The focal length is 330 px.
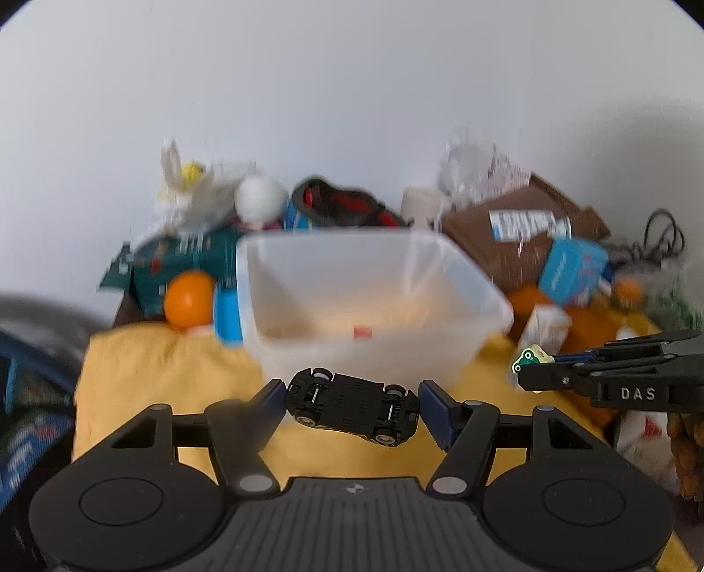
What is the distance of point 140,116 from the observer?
1.387 ft

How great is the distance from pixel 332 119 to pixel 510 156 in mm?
487

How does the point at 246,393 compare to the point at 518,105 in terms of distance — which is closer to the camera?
the point at 246,393

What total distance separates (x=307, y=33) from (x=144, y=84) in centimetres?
31.3

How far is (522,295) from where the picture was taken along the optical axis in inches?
18.55

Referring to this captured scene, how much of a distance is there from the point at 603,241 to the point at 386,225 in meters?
0.445

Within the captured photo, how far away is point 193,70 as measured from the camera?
412mm

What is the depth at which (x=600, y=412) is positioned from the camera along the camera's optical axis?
336 millimetres

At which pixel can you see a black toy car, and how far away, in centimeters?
(352, 405), 14.5 centimeters

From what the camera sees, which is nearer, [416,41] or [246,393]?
[246,393]

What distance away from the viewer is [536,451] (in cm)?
6.6

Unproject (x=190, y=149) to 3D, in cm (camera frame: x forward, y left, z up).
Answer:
(50.0, 30.1, 30.1)

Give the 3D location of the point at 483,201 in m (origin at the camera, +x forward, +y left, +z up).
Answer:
(0.580, -0.256, 0.216)

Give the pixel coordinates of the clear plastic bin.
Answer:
(364, 303)

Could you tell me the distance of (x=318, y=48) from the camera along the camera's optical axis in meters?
0.461

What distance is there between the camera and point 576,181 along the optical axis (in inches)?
29.51

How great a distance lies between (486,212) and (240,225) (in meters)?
0.445

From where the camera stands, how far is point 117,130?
0.416 meters

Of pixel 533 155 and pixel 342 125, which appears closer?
pixel 342 125
